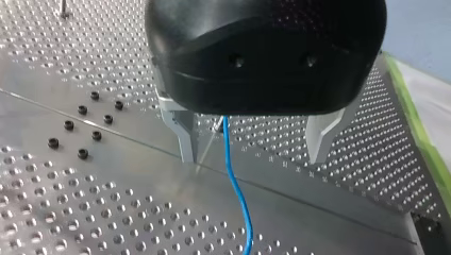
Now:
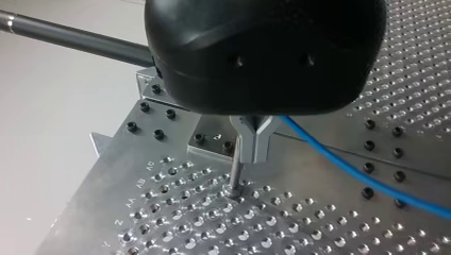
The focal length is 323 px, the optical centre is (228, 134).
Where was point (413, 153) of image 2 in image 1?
[124, 122]
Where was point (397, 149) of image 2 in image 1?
[108, 116]
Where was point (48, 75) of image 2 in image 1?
out of view
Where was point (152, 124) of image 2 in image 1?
out of view
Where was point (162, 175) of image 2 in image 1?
out of view
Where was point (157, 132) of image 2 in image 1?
out of view
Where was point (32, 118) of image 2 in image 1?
out of view
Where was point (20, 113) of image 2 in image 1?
out of view
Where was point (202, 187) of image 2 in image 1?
out of view
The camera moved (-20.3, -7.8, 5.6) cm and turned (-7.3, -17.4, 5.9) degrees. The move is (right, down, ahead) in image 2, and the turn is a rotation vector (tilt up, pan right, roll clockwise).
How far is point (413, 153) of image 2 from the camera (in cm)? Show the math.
Same point in image 1: (124, 122)
Lens distortion: small
Corrected for the turn = (124, 122) rotated by (7.3, 17.4, -5.9) degrees = (222, 87)
Shift in x = 222 - 413 = -191 px
Pixels from centre = 222 - 228 = -6 px
Depth = (focal length * move right - pixels from centre * move ahead) / shift = (323 * (-20.3) - (-6) * 5.6) / (-191) = (-6556.9 - (-33.6)) / (-191) = -6523.3 / (-191) = 34.2 cm
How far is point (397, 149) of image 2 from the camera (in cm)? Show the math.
Same point in image 1: (108, 116)
Lens distortion: small
Corrected for the turn = (108, 116) rotated by (7.3, 17.4, -5.9) degrees = (207, 83)
Shift in x = 207 - 397 = -190 px
Pixels from centre = 207 - 228 = -21 px
Depth = (focal length * move right - pixels from centre * move ahead) / shift = (323 * (-20.3) - (-21) * 5.6) / (-190) = (-6556.9 - (-117.6)) / (-190) = -6439.3 / (-190) = 33.9 cm
